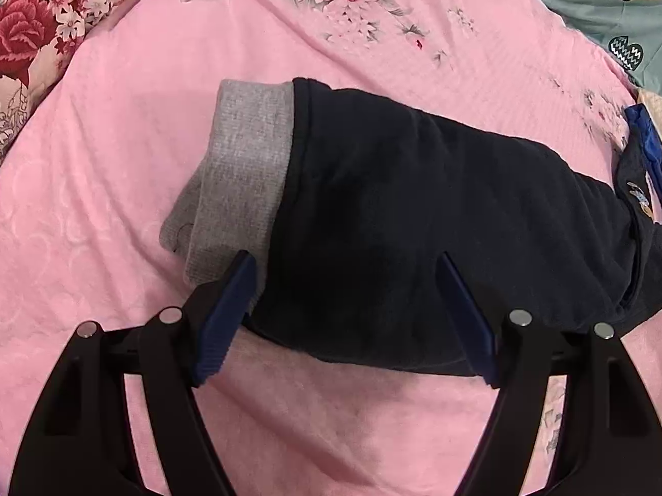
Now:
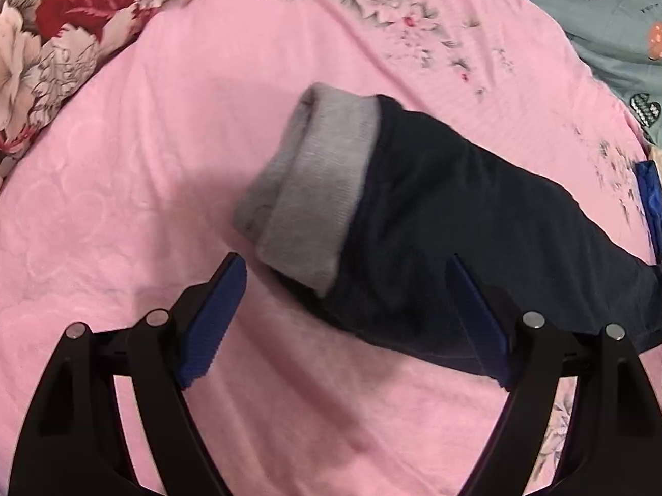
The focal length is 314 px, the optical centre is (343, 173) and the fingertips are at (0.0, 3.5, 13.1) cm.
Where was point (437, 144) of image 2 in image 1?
[375, 121]
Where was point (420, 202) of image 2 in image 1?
[361, 192]
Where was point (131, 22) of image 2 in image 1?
[57, 57]
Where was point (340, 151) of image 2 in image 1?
[250, 153]
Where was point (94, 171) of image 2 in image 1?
[38, 212]
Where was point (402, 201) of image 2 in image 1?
[339, 194]
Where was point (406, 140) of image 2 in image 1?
[329, 124]
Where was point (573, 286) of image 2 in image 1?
[571, 254]
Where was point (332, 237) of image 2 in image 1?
[256, 251]
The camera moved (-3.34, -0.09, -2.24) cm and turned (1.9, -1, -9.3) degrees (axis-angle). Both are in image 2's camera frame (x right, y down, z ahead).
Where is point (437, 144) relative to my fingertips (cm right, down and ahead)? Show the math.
Match in image 1: (375, 121)
Lens distortion: too large to triangulate
Depth by eye: about 17.6 cm
Right of the camera: about 5.5 cm
Down from the camera: about -1.7 cm
From the fingertips = (right, down, depth) - fingertips = (5.5, -1.7, 17.6) - (0.0, 3.5, 13.1) = (5.5, -5.2, 4.5) cm
Between the fingers? no
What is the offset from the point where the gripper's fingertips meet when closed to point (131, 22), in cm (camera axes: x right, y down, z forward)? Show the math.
Match in image 1: (57, 57)
Lens distortion: too large to triangulate
Depth by eye: about 16.9 cm
Right of the camera: about -15.5 cm
Down from the camera: about -11.0 cm
From the fingertips = (right, down, depth) - fingertips = (-15.5, -11.0, 16.9) - (0.0, 3.5, 13.1) = (-15.5, -14.5, 3.8) cm
Between the fingers? no
